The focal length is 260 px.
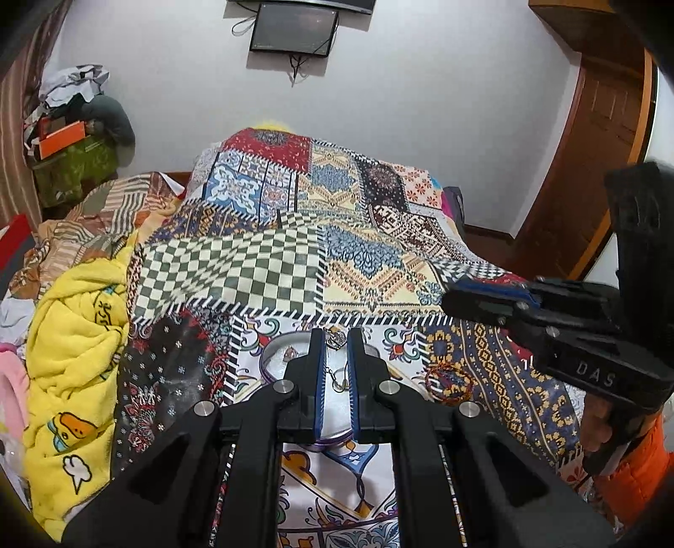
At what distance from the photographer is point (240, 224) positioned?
1.536 feet

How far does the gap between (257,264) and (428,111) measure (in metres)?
1.506

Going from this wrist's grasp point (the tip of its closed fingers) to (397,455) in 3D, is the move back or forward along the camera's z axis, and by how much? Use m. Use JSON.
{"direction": "back", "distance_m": 0.074}

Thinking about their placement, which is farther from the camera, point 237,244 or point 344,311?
point 237,244

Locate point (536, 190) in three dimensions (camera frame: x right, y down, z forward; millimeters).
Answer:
(1704, -696, 1654)

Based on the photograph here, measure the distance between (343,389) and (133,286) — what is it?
0.324m

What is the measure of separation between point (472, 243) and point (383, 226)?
4.984ft

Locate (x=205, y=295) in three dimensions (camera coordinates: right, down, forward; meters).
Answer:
(-0.131, 0.024, 0.232)

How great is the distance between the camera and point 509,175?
1.606m

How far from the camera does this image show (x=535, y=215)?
5.522ft

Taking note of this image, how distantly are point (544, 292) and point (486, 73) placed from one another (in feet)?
5.847

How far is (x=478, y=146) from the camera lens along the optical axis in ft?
4.719

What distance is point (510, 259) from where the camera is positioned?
5.968ft

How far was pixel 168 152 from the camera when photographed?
1.162 m

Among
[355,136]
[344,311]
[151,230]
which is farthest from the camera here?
[355,136]

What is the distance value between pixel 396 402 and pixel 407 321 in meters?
0.225

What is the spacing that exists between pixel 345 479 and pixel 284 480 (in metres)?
0.045

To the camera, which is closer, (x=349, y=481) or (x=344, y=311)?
(x=349, y=481)

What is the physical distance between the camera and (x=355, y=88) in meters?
1.139

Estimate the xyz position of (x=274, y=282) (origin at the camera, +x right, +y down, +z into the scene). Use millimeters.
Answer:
(-69, 12, 276)

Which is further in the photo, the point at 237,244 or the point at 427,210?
the point at 427,210

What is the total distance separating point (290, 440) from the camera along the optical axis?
6.6cm

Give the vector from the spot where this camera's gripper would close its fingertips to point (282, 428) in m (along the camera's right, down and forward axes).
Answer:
(-0.016, 0.012, -0.065)

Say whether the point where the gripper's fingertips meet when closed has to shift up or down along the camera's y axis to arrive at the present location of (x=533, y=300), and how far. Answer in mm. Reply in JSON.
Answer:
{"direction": "up", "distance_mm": 18}

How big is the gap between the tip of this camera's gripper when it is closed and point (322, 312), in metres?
0.149

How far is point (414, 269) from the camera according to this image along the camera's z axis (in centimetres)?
34.7

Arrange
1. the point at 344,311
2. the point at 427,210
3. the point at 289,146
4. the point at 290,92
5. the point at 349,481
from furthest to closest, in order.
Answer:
the point at 290,92, the point at 427,210, the point at 289,146, the point at 344,311, the point at 349,481
